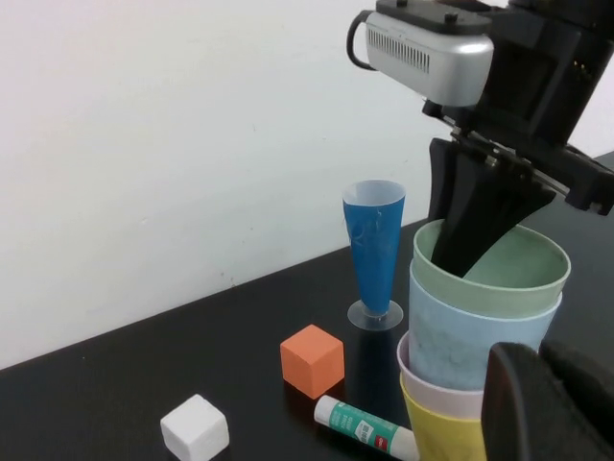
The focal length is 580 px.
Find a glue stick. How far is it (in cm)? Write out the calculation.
Location: (369, 429)
Endpoints: (363, 441), (374, 416)
Size in the image = sqrt((374 - 363)^2 + (441 - 416)^2) = 27 px
True size: about 1.9 cm
Depth = focal length * true size / size in the image = 580 * 1.9 / 27 = 40.8 cm
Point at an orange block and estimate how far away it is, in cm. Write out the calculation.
Location: (312, 354)
Endpoints: (294, 335), (332, 386)
Size in the image = sqrt((332 - 294)^2 + (386 - 335)^2) = 64 px
True size: about 5.1 cm
Depth = focal length * true size / size in the image = 580 * 5.1 / 64 = 46.2 cm
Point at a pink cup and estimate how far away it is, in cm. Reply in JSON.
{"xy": [448, 402], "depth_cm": 29.1}
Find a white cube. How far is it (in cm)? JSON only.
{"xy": [195, 429], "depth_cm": 40.6}
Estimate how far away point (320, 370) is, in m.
0.45
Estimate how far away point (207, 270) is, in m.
0.62
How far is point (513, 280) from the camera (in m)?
0.30
